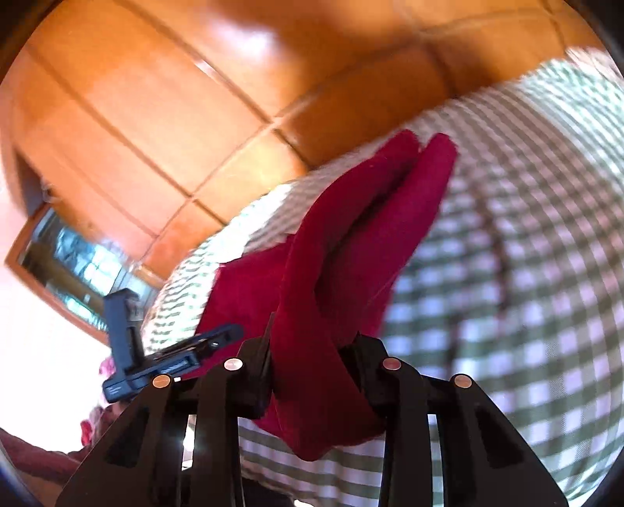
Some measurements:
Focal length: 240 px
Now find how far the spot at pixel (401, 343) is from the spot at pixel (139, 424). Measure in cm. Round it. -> 19 cm
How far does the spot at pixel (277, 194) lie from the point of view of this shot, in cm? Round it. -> 58 cm
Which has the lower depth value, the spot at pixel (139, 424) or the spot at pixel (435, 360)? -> the spot at pixel (139, 424)
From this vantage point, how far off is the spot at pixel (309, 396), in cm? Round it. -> 8 cm
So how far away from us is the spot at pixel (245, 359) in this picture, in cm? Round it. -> 8 cm
